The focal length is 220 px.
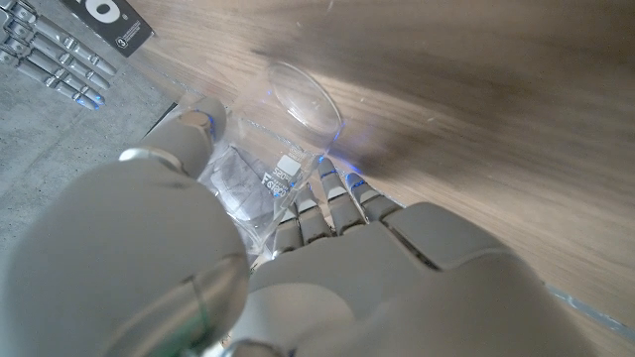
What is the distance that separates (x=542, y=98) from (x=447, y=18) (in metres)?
0.035

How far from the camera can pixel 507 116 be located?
76 millimetres

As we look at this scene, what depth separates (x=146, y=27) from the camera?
0.248m

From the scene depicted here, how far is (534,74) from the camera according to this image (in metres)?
0.062

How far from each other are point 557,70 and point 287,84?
0.117m

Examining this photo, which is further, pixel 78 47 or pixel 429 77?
pixel 78 47

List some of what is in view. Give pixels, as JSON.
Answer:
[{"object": "beaker", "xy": [288, 129]}]

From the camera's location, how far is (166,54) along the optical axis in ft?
1.013

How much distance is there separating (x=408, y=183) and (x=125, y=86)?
102.0cm

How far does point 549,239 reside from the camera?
11.4cm

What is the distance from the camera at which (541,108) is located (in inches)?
2.66

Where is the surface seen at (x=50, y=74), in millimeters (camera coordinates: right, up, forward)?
(-409, 156, 347)

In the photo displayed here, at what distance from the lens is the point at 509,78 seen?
66 millimetres

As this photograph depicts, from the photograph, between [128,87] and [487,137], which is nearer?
[487,137]

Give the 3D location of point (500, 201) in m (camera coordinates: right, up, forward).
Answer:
(0.097, -0.009, 0.115)

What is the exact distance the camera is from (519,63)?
6.2cm

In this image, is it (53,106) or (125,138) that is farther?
(125,138)

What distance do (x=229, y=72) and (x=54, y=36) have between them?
1.098ft
